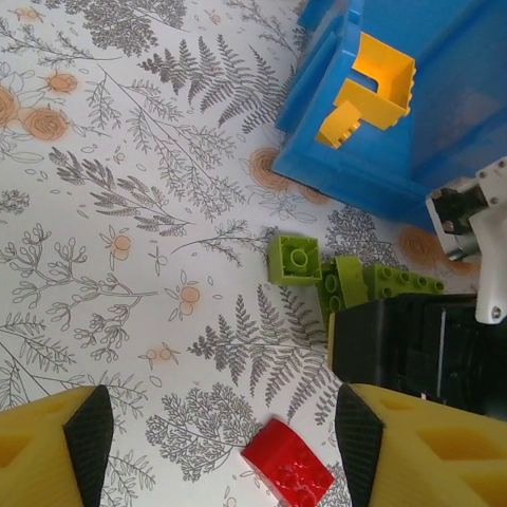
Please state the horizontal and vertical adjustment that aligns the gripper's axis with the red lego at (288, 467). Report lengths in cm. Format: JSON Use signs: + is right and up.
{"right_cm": 4.2, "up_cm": -15.0}
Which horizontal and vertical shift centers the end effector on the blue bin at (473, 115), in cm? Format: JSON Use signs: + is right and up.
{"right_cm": 20.3, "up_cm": 2.9}
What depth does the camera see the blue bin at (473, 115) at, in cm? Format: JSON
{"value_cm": 32.6}
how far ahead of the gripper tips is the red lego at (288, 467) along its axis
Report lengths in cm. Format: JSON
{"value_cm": 9.6}
